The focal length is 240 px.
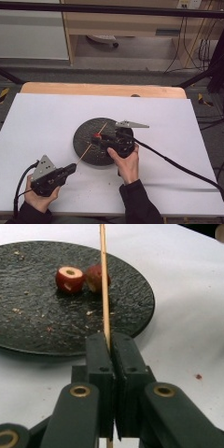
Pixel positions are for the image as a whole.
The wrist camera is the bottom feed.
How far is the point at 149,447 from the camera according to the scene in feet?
0.238

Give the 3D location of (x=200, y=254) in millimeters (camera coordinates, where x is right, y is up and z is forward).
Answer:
(151, 141, 439)

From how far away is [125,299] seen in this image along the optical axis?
26.2 centimetres

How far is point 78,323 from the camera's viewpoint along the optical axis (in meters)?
0.226

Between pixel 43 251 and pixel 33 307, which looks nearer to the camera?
pixel 33 307

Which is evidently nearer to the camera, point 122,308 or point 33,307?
point 33,307

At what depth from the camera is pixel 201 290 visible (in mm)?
339

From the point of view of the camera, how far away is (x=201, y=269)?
39.5 centimetres

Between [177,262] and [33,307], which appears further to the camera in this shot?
[177,262]

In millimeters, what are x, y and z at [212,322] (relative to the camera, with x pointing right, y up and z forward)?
(112, 16, 288)

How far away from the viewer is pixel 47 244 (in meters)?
0.312

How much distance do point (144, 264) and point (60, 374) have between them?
0.247 metres

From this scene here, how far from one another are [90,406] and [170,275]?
0.326 meters

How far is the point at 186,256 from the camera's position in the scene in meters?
0.421

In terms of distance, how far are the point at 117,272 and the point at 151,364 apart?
133 mm

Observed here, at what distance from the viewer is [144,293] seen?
0.875 feet

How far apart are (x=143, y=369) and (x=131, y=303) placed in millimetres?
183
